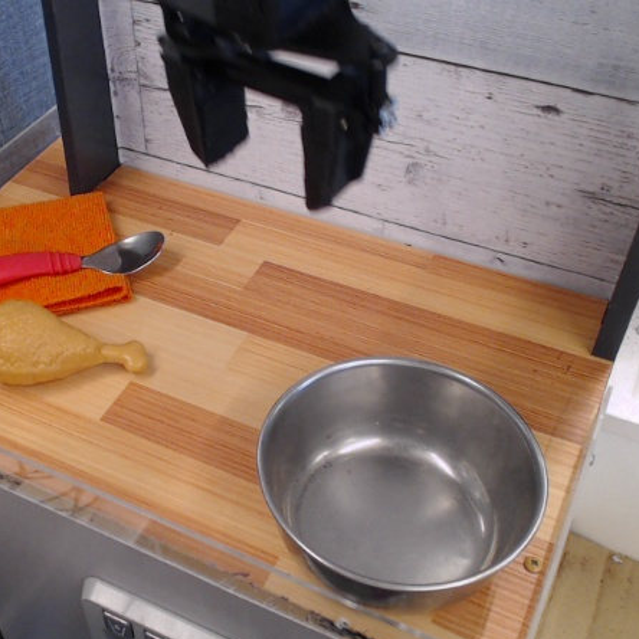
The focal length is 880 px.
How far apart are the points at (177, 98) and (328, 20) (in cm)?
7.0
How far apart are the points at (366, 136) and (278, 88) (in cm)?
3.7
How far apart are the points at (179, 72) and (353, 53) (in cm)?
7.6
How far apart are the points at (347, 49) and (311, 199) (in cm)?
6.1
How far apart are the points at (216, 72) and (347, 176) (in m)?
0.063
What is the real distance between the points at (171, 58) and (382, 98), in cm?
8.3
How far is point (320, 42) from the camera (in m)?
0.287
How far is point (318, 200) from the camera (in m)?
0.325
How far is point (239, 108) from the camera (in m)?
0.356
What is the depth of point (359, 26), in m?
0.291
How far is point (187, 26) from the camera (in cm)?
32.5
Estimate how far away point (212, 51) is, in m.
0.325
